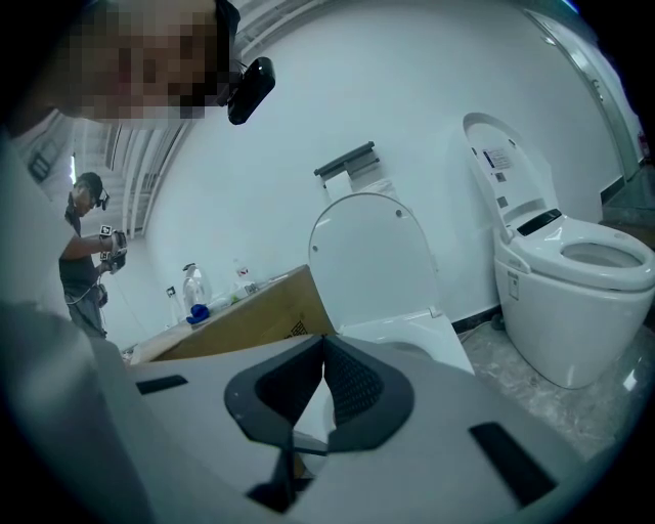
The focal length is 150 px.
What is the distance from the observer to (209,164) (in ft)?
3.27

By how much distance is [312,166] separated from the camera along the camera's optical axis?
2.393ft

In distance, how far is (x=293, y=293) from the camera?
669 mm

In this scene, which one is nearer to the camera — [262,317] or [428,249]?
[428,249]

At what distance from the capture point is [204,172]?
1038mm

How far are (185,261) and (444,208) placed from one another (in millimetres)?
2364

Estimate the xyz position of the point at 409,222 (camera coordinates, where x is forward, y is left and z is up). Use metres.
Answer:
(0.379, -0.219, 0.100)

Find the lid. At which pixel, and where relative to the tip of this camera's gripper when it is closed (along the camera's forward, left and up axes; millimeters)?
[374, 256], offset (324, -138, 63)

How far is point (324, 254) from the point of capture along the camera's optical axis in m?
0.49

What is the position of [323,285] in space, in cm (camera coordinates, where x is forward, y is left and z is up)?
(50.8, 1.3, -8.3)

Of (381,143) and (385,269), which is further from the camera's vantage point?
(381,143)

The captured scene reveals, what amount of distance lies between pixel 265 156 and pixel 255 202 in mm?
294

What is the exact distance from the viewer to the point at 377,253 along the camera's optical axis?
426 millimetres

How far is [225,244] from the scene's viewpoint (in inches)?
42.75

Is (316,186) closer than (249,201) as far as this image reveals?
Yes

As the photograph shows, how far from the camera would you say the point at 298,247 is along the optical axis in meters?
0.87

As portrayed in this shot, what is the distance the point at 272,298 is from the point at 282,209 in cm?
52.6

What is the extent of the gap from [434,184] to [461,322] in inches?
28.95
